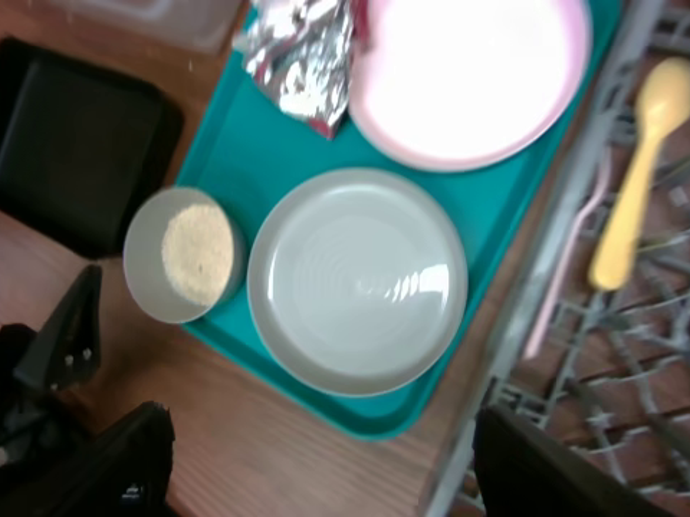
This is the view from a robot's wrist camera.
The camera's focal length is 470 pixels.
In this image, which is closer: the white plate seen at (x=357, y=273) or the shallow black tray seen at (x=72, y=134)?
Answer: The white plate.
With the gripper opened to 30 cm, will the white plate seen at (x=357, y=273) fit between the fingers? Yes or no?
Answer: Yes.
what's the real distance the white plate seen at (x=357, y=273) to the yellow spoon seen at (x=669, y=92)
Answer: 24.9 cm.
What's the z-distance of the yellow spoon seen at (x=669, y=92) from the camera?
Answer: 29.3 cm.
